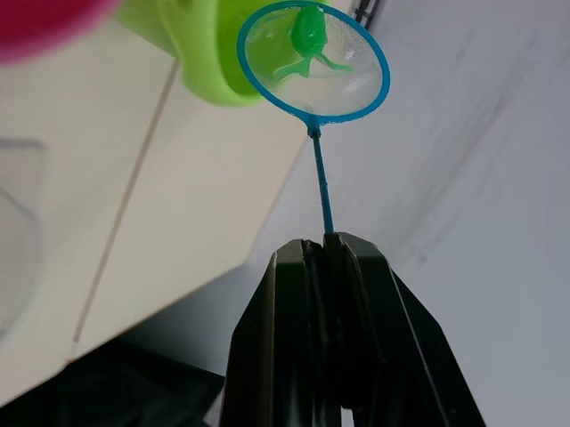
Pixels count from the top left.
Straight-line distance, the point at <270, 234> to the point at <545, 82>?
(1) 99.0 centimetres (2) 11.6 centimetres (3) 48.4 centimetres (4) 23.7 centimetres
(3) 48.4 centimetres
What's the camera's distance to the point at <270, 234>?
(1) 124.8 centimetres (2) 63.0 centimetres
(2) 63.0 centimetres
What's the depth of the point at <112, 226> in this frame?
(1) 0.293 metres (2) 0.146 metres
(1) 0.293 metres
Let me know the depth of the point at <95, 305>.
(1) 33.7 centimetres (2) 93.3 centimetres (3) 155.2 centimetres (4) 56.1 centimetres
(1) 33.7 centimetres
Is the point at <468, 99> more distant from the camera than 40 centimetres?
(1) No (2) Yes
(2) Yes
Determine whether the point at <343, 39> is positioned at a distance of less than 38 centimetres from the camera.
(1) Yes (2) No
(1) Yes
